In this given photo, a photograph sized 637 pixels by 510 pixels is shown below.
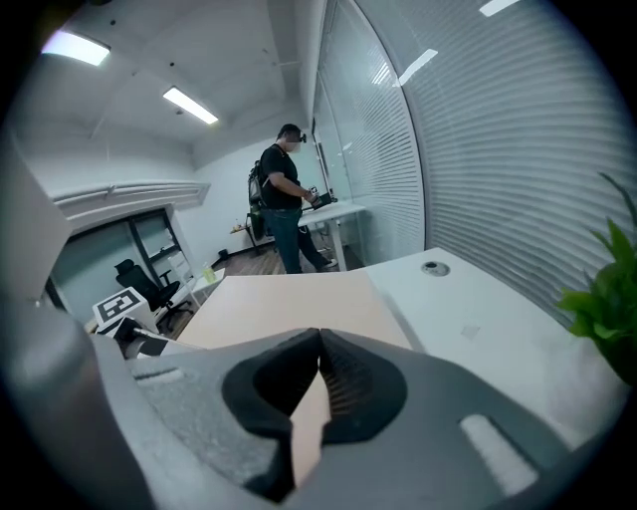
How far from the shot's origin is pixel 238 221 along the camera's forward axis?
3311mm

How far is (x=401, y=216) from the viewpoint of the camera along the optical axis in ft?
2.503

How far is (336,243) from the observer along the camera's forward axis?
1439 mm

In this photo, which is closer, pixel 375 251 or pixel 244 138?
pixel 375 251

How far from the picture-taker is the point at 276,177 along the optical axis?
46.49 inches

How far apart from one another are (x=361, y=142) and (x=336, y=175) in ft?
3.544

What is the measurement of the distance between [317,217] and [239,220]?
302.6cm

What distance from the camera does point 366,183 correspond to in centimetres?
109.1

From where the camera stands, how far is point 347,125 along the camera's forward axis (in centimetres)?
101.6

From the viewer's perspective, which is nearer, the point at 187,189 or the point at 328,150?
the point at 328,150

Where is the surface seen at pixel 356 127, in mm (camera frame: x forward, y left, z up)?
(883, -271, 933)

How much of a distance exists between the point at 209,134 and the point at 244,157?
1313 millimetres

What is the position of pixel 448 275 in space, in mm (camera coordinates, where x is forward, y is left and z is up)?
(263, -276, -44)

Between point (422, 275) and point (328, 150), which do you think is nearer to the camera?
point (422, 275)

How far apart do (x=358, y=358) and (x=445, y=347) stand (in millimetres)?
176

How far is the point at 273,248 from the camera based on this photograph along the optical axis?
11.915 ft

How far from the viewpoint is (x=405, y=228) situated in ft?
2.474

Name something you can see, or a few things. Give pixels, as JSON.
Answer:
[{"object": "board", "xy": [290, 304]}]
